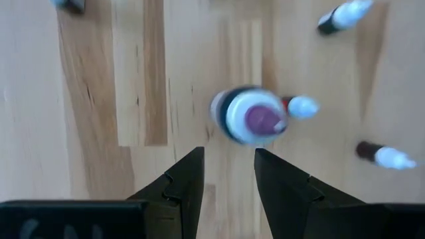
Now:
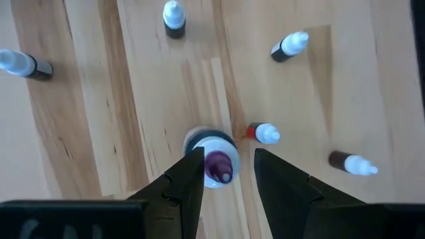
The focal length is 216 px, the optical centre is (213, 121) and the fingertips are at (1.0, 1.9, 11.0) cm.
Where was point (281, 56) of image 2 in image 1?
[330, 28]
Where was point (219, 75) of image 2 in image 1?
[257, 39]
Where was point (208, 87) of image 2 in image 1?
[244, 51]
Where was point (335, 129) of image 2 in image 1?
[369, 118]
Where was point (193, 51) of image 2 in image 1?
[234, 9]
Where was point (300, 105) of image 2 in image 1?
[337, 86]
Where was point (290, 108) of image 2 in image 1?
[326, 87]
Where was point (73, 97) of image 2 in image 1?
[102, 39]
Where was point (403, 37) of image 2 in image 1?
out of view
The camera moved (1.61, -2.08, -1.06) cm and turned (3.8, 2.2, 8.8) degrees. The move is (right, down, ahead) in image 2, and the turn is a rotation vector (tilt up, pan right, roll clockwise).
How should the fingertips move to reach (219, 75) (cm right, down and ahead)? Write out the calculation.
In image 1: (257, 39)
Lens distortion: small
With the camera's turn undone = (257, 39) rotated by (-3.8, -2.2, -8.8) degrees = (236, 50)
Disparity in y = 50 − 75 = -25 px
Pixels from centre = 50 − 121 = -71 px
Depth = (focal length × move down − pixels from centre × move ahead) ÷ disparity = (216 × (-2.08) − (-71) × (-1.06)) ÷ (-25) = (-449.28 − 75.26) ÷ (-25) = -524.54 ÷ (-25) = 21.0 cm
Right of the camera = (x − centre x) × depth ÷ focal length = (219 − 213) × 21.0 ÷ 216 = 0.6 cm
Down from the camera = (y − centre y) × depth ÷ focal length = (75 − 121) × 21.0 ÷ 216 = -4.5 cm
From the fingertips = (right, down, depth) − fingertips = (0.6, -4.5, 21.0) − (1.0, 1.9, 11.0) = (-0.4, -6.4, 10.0) cm
Is that point where the fingertips would close? no
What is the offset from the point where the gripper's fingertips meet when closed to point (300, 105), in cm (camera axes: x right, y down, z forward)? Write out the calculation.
In image 1: (337, 86)
Lens distortion: small
With the camera's turn undone = (337, 86) rotated by (-3.8, -2.2, -8.8) degrees = (319, 84)
Disparity in y = 84 − 105 = -21 px
Pixels from centre = 84 − 121 = -37 px
Depth = (focal length × move down − pixels from centre × move ahead) ÷ disparity = (216 × (-2.08) − (-37) × (-1.06)) ÷ (-21) = (-449.28 − 39.22) ÷ (-21) = -488.5 ÷ (-21) = 23.3 cm
Right of the camera = (x − centre x) × depth ÷ focal length = (300 − 213) × 23.3 ÷ 216 = 9.4 cm
Down from the camera = (y − centre y) × depth ÷ focal length = (105 − 121) × 23.3 ÷ 216 = -1.7 cm
From the fingertips = (right, down, depth) − fingertips = (9.4, -1.7, 23.3) − (1.0, 1.9, 11.0) = (8.4, -3.6, 12.3) cm
Is that point where the fingertips would close? no
